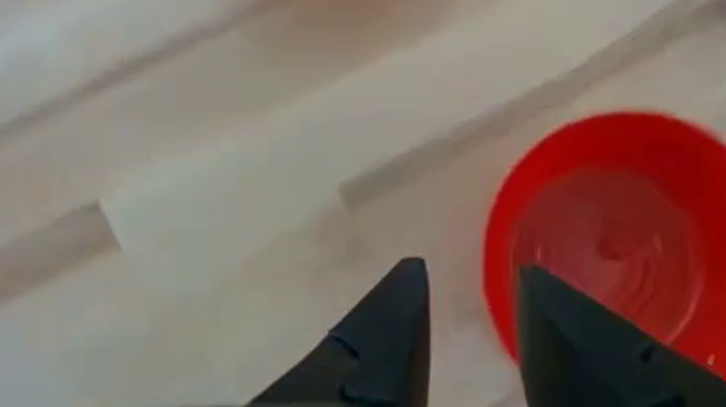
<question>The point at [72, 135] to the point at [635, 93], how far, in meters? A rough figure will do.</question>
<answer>0.26 meters</answer>
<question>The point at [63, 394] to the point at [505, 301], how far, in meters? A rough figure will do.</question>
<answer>0.19 meters</answer>
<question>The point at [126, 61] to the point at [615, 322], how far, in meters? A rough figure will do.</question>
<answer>0.27 meters</answer>
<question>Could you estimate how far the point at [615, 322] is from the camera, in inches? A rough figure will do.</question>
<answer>3 inches</answer>
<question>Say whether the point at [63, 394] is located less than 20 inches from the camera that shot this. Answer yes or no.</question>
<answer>yes</answer>
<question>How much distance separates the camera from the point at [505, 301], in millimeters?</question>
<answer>264 millimeters</answer>
